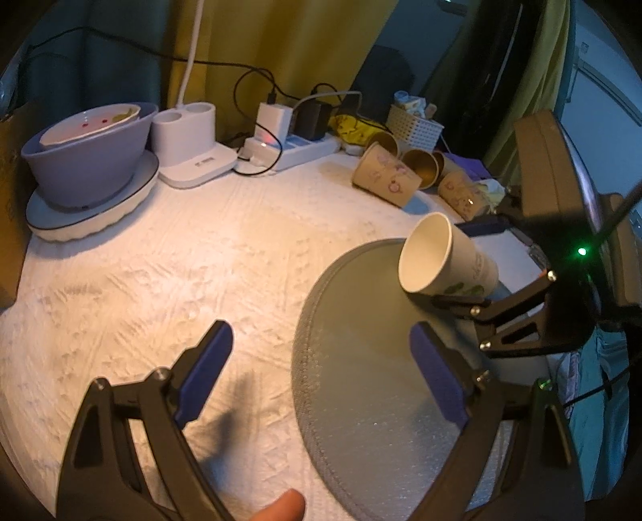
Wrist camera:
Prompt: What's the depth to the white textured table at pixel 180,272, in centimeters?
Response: ~16.4 cm

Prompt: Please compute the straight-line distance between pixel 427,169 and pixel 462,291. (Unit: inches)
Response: ~11.2 in

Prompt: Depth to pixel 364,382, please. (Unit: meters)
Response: ~0.143 m

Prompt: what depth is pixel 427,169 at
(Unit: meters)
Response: ~0.386 m

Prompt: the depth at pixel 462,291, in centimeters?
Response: ~18.5 cm

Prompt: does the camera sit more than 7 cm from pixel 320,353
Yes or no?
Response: yes

